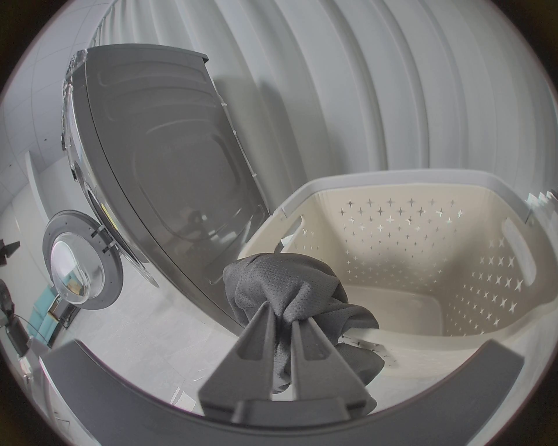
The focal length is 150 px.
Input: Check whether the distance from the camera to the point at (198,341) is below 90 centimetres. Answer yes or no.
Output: Yes.
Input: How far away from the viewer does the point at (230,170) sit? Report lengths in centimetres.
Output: 40 centimetres.
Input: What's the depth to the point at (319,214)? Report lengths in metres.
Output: 0.32 metres.
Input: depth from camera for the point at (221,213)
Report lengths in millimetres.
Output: 359 millimetres.
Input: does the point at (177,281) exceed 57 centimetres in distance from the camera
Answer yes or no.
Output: No.
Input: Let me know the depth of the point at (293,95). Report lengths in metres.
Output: 0.43 metres.
